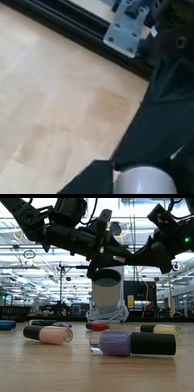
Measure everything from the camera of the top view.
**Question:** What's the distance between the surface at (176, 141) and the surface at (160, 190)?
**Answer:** approx. 21 millimetres

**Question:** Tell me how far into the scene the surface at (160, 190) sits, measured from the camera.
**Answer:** approx. 91 millimetres

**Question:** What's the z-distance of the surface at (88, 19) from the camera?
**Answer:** approx. 502 millimetres

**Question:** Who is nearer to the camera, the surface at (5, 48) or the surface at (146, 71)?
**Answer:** the surface at (5, 48)

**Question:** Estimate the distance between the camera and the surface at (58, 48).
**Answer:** approx. 440 millimetres

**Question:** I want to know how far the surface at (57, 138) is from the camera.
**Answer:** approx. 325 millimetres

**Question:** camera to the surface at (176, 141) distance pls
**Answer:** approx. 106 millimetres

